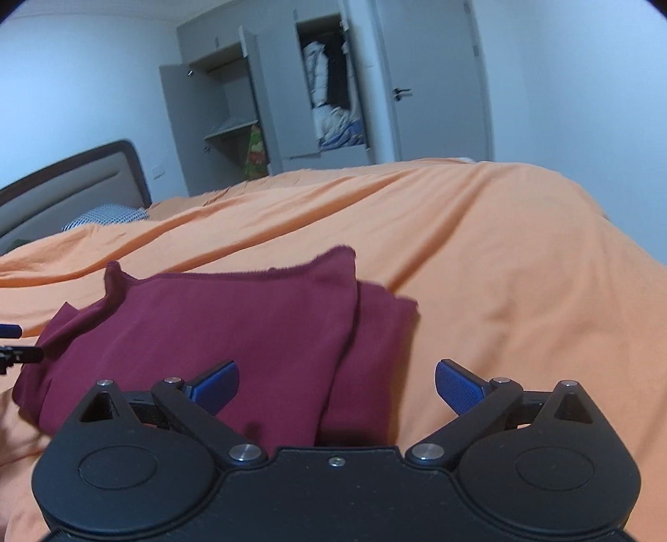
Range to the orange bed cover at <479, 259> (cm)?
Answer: 32.1
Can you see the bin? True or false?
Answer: False.
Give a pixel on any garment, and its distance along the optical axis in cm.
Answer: <234, 325>, 26.7 centimetres
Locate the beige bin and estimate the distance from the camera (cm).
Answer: Beige bin not found.
